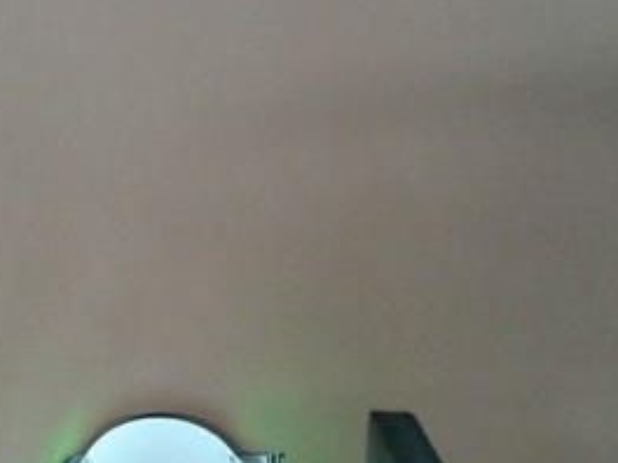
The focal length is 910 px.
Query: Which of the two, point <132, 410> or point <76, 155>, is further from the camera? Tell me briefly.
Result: Point <132, 410>, by depth.
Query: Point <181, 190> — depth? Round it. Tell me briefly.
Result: Roughly 71 centimeters.
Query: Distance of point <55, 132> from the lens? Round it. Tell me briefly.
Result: Maybe 68 centimeters.
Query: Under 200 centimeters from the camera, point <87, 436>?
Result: yes
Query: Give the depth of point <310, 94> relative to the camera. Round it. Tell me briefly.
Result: Roughly 69 centimeters from the viewpoint.
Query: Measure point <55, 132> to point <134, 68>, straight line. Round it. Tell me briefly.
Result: 8 centimeters
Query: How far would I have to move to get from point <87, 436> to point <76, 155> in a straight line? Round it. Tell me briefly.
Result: Roughly 27 centimeters in a straight line.
